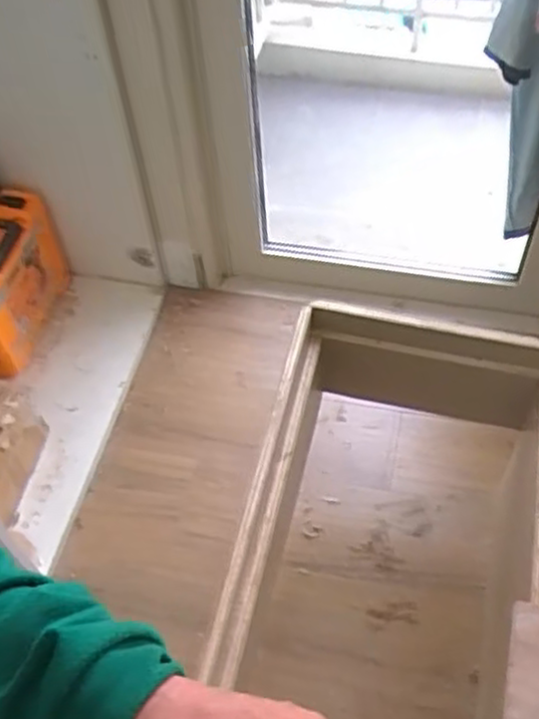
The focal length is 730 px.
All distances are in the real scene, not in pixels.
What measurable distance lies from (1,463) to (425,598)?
86.3cm

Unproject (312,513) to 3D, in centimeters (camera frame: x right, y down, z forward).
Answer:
(8.7, 31.2, 145.2)

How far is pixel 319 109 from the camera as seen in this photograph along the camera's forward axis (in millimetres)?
2471

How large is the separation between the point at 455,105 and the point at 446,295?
890 millimetres

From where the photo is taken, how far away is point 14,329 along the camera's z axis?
1.685m

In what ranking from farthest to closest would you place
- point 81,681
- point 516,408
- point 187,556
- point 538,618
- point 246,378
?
point 246,378, point 187,556, point 516,408, point 538,618, point 81,681

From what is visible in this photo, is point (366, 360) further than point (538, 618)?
Yes

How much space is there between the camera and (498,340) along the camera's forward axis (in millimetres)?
1153

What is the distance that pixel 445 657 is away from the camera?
125.4 centimetres

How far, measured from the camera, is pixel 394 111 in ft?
7.980

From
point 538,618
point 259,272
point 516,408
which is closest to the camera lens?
point 538,618

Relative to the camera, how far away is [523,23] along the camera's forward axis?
4.411ft

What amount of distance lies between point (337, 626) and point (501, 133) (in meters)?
1.655

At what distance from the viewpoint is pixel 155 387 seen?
1.727m

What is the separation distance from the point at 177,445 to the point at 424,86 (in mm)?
1499

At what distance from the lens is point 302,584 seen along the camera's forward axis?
1.353 m

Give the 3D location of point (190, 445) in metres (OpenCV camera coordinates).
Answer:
(-0.174, 0.191, 1.613)

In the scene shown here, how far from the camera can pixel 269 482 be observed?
104.3 cm

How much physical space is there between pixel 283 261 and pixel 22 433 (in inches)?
30.07

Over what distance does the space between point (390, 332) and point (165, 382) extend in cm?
71.0

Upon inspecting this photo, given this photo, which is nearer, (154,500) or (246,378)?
(154,500)

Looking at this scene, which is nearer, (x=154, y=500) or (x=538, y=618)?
(x=538, y=618)

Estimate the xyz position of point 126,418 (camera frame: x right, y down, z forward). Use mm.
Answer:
(-321, 136, 1673)
